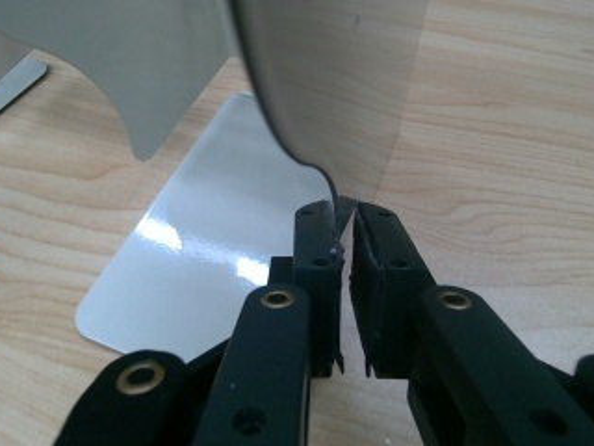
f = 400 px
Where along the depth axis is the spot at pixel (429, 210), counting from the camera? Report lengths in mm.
about 166mm

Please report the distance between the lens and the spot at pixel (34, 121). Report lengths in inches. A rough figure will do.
about 8in

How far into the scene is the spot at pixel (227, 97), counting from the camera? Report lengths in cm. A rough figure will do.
about 21cm

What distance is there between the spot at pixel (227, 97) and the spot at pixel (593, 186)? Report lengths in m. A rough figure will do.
about 0.18m

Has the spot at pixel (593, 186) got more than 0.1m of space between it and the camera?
yep

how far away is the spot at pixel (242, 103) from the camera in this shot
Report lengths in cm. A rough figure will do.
about 21cm

